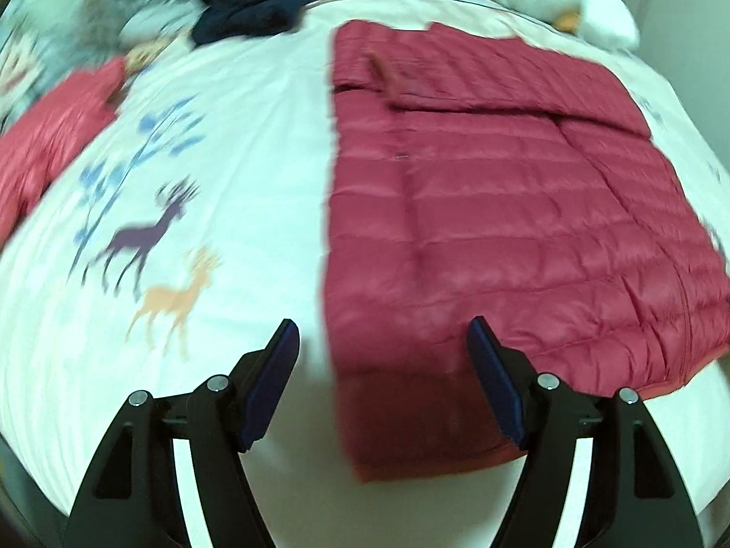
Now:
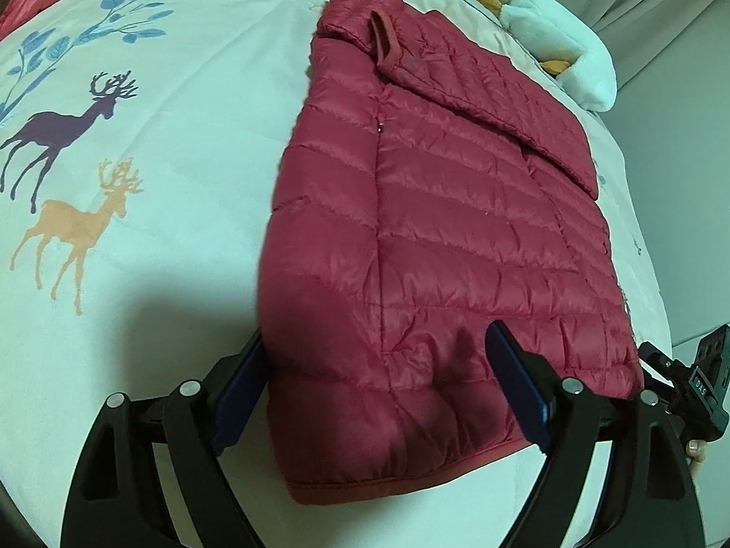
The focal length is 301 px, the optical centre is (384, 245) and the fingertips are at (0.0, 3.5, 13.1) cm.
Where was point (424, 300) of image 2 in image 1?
[465, 292]
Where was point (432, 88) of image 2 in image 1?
[442, 99]
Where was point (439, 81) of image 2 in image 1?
[446, 90]
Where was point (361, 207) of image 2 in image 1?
[395, 228]
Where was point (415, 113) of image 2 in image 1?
[433, 129]
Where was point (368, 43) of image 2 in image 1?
[375, 83]
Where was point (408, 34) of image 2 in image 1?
[403, 60]
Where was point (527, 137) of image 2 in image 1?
[551, 107]
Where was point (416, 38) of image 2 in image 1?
[413, 61]
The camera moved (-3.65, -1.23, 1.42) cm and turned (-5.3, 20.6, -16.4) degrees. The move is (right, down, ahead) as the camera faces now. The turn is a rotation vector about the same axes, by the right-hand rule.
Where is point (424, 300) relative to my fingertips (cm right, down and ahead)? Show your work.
Same point in image 1: (465, 292)
Lens distortion: small
With the camera's turn undone = (465, 292) rotated by (5.3, -20.6, 16.4) degrees = (344, 268)
Disparity in x = 344 - 424 = -80 px
Pixels from centre = 344 - 384 = -40 px
Depth = (focal length * move right - pixels from centre * move ahead) / disparity = (301 * (-3.65) - (-40) * 1.42) / (-80) = (-1098.65 - (-56.8)) / (-80) = -1041.85 / (-80) = 13.0 cm
Right of the camera = (x - centre x) * depth / focal length = (424 - 384) * 13.0 / 301 = 1.7 cm
Down from the camera = (y - centre y) * depth / focal length = (300 - 245) * 13.0 / 301 = 2.4 cm
Offset = (right, down, depth) - fingertips = (1.7, 2.4, 13.0) - (0.0, 3.5, 13.1) = (1.7, -1.1, -0.1) cm
Is that point where the fingertips would close? maybe
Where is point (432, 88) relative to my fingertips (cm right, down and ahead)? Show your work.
Same point in image 1: (442, 99)
Lens distortion: too large to triangulate
Depth ~ 21.8 cm
Right of the camera ~ 4.0 cm
Down from the camera ~ -12.8 cm
Offset = (right, down, depth) - fingertips = (4.0, -12.8, 21.8) - (0.0, 3.5, 13.1) = (4.0, -16.3, 8.7) cm
Is that point where the fingertips would close? no
